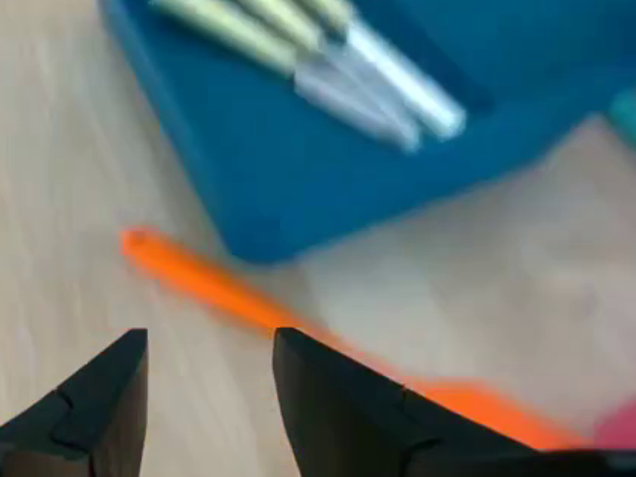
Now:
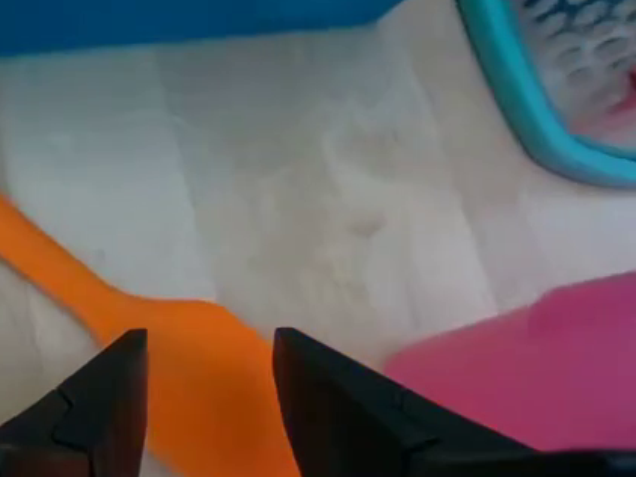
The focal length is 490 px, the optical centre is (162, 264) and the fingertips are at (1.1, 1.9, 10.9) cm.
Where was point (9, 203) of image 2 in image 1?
[326, 329]
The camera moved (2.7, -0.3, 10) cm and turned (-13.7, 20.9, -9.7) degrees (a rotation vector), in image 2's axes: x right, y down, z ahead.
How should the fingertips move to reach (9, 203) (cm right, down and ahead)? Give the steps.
Match in image 1: (326, 329)
Lens distortion: small
Corrected for the turn = (326, 329) rotated by (13.7, -20.9, 9.7) degrees = (138, 221)
Disparity in x = 138 − 9 = 129 px
Pixels from centre = 138 − 162 = -24 px
Depth = (focal length × move right − pixels from centre × move ahead) / disparity = (490 × 2.7 − (-24) × 10) / 129 = (1323 − (-240)) / 129 = 1563 / 129 = 12.1 cm
Right of the camera = (x − centre x) × depth / focal length = (9 − 162) × 12.1 / 490 = -3.8 cm
Down from the camera = (y − centre y) × depth / focal length = (203 − 264) × 12.1 / 490 = -1.5 cm
From the fingertips = (right, down, depth) − fingertips = (-3.8, -1.5, 12.1) − (1.1, 1.9, 10.9) = (-4.9, -3.4, 1.2) cm
Between the fingers? no
